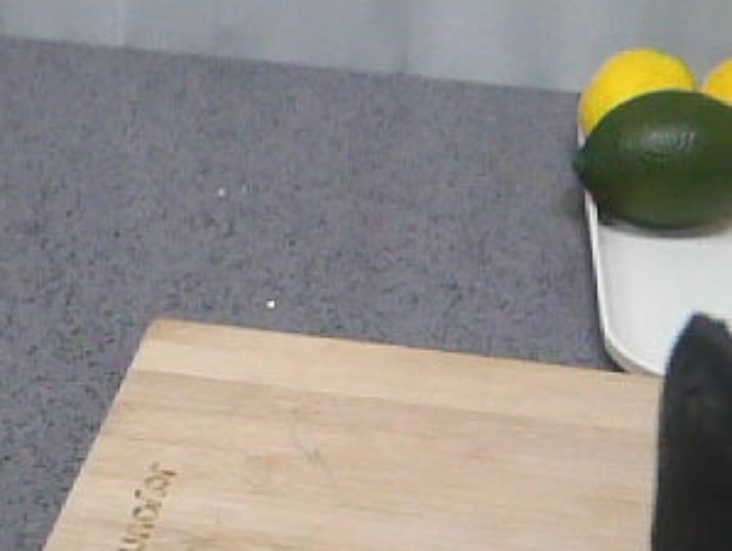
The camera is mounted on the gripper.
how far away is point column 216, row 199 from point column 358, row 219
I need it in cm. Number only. 7.2
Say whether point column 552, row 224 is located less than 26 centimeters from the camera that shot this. No.
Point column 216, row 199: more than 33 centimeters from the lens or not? Yes.
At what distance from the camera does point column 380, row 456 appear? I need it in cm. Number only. 41.2
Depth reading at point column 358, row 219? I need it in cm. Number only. 59.0
